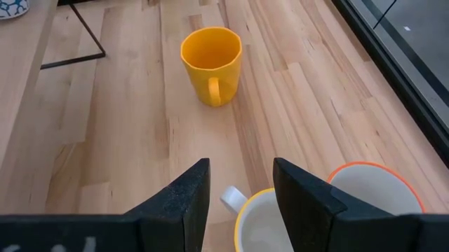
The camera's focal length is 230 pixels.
Input: Say which is nearer to the lens: the yellow dotted mug at (x=211, y=46) or the orange-rimmed white mug at (x=365, y=179). Answer in JSON.
Output: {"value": "orange-rimmed white mug"}
Input: What gripper opening do I need for the yellow dotted mug at (x=211, y=46)? (in centimetres) Answer in JSON.
Output: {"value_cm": 7.8}
Input: Before I go further, how long is the yellow dotted mug at (x=211, y=46)? (in centimetres) Answer in JSON.
Output: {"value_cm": 12.0}
